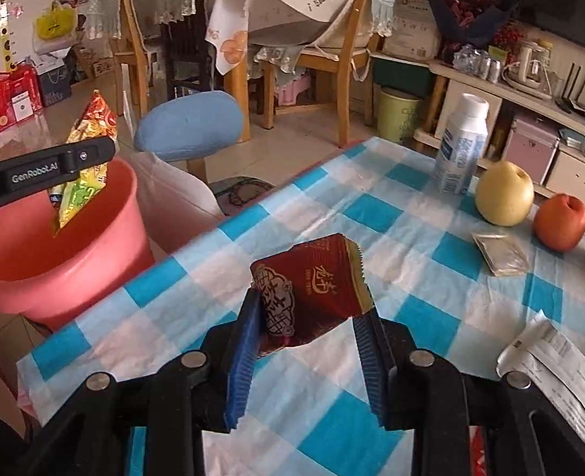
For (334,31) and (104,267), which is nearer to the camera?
(104,267)

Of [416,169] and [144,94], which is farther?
[144,94]

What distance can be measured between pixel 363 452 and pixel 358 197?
0.287 metres

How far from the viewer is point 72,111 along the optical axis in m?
1.946

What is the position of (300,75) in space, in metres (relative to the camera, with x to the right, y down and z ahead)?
(0.037, -0.923, 1.698)

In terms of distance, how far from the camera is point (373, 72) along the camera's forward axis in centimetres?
141.9

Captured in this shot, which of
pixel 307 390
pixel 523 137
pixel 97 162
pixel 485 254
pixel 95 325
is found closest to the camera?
pixel 97 162

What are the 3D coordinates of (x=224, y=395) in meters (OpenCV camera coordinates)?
(-0.016, 0.038, 0.071)

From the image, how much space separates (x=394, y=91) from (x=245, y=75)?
704mm

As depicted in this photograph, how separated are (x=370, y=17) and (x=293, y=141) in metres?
0.675

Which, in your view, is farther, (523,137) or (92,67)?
(92,67)

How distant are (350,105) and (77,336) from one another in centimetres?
178.1

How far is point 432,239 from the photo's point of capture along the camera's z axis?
13.37 inches

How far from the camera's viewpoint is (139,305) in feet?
0.851

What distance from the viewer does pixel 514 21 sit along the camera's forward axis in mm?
975

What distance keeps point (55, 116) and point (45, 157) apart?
266.6 centimetres

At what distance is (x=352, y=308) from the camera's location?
0.096 meters

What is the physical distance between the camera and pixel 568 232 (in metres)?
0.291

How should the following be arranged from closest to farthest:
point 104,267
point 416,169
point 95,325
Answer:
point 95,325, point 104,267, point 416,169

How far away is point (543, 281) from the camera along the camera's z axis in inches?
11.32

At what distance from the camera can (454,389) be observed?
64 millimetres

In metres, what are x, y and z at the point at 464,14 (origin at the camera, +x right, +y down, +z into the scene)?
(0.691, -0.894, 0.954)

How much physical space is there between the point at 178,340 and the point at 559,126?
5.089ft
